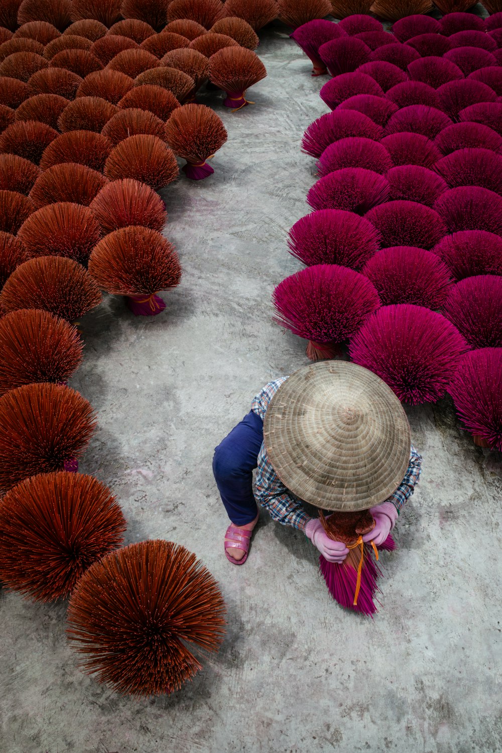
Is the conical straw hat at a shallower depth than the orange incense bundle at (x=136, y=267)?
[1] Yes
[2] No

[1] Yes

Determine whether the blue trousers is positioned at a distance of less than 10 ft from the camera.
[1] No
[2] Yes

[2] Yes

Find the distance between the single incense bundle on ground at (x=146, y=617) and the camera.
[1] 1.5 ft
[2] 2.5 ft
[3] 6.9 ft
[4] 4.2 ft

[3] 6.9 ft

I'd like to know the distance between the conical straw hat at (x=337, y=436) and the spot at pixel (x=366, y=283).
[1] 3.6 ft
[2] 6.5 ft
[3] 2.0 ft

[1] 3.6 ft

